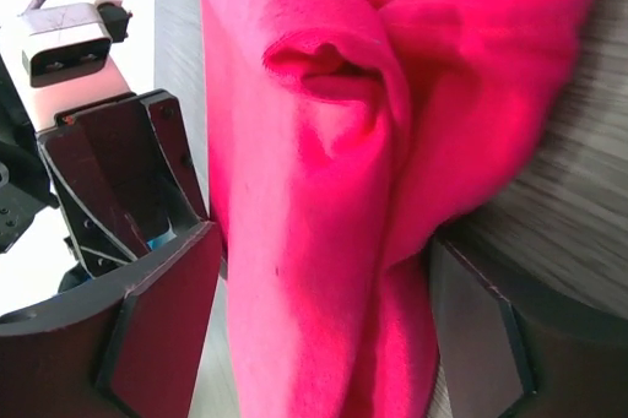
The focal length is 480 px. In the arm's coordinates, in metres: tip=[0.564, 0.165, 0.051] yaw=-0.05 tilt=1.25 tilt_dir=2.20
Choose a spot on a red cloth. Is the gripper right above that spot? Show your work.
Red cloth: at (385, 76)
Spot straight below the gripper: (320, 232)
Gap right in the picture ≈ 0.039 m
Gap up in the picture ≈ 0.042 m
Picture right, in the arm's axes = (cos(yaw), sin(yaw)) = (cos(-0.05), sin(-0.05)) = (0.999, -0.050)
Picture up, in the arm's axes = (-sin(yaw), cos(yaw)) = (0.050, 0.999)
Move = gap right * picture right + gap up * picture up = 0.039 * (0.999, -0.050) + 0.042 * (0.050, 0.999) = (0.041, 0.040) m
Goal = tip + move = (0.564, 0.165) + (0.041, 0.040) = (0.605, 0.205) m
Length of the move = sqrt(0.041^2 + 0.040^2) = 0.057 m
Lined up (within 0.02 m)? 0.057 >= 0.02, so no
